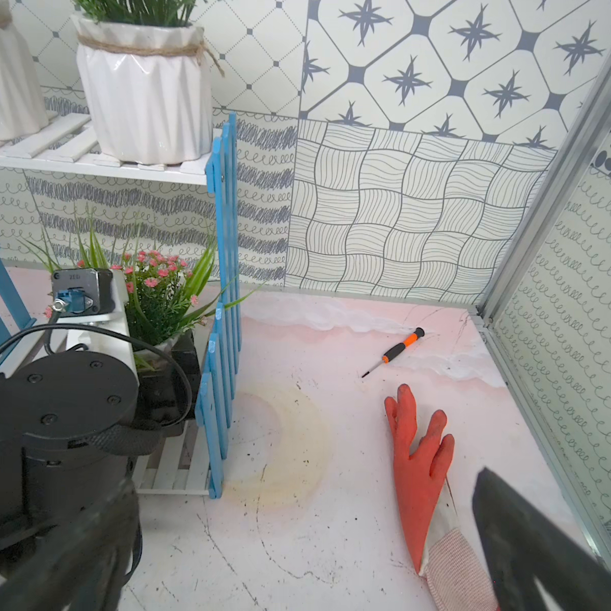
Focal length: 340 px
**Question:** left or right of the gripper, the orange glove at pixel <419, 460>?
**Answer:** In this image, the orange glove at pixel <419, 460> sits on the gripper's right.

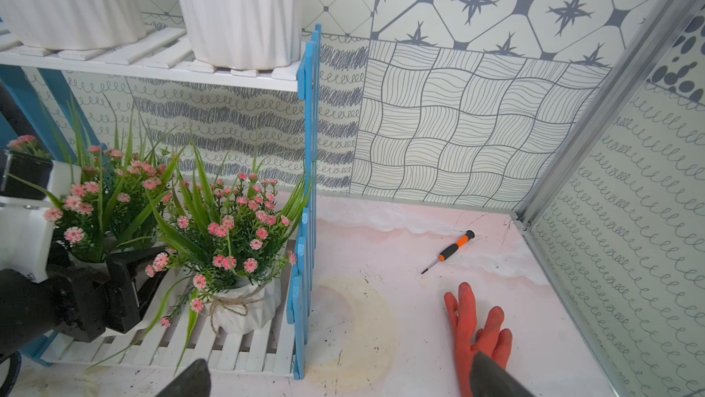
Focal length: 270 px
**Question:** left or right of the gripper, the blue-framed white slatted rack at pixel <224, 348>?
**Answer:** In this image, the blue-framed white slatted rack at pixel <224, 348> sits on the gripper's left.

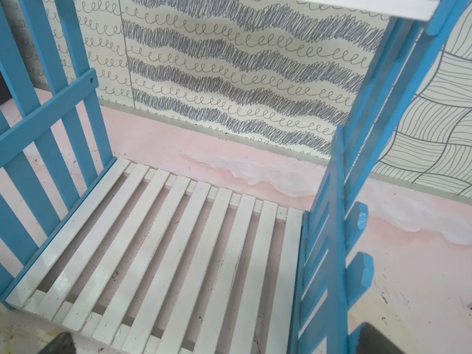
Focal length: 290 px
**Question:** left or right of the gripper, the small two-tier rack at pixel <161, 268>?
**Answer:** In this image, the small two-tier rack at pixel <161, 268> sits on the gripper's left.

